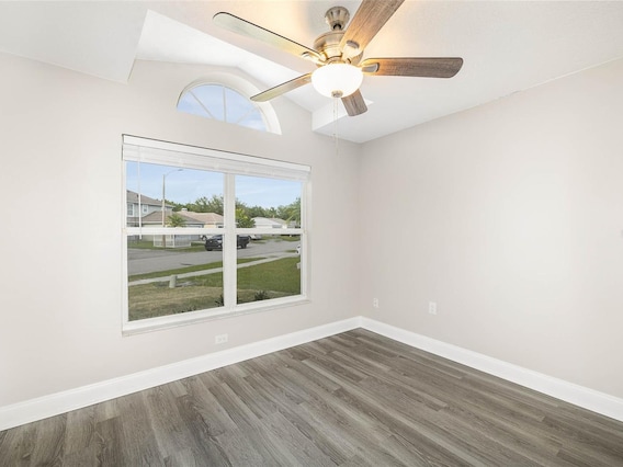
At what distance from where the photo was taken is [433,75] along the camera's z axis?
65.7 inches

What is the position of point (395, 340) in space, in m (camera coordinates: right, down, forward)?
(1.00, 1.28, 3.47)

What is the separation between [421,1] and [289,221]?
238 centimetres

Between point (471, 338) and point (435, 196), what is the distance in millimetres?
1465

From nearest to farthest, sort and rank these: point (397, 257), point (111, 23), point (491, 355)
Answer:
1. point (111, 23)
2. point (491, 355)
3. point (397, 257)

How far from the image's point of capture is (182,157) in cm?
258

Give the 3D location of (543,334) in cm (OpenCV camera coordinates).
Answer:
(190, 83, 239)

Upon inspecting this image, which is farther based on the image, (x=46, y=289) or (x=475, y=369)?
(x=475, y=369)

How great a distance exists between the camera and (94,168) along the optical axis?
219cm

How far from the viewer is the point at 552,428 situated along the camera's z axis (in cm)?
195

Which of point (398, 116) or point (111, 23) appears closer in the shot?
point (111, 23)

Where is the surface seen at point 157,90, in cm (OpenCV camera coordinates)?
(-131, -122, 244)

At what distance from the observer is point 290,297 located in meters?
3.44

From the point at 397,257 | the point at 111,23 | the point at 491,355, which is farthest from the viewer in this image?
the point at 397,257

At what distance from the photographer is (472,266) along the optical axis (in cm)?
284

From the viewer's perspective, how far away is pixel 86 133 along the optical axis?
2.15 meters

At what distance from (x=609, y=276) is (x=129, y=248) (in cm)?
367

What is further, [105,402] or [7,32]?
[105,402]

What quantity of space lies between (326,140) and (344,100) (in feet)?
5.54

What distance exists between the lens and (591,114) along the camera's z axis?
215 centimetres

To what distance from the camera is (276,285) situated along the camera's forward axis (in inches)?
133

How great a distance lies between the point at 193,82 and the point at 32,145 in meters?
1.37

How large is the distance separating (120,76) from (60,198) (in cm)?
102
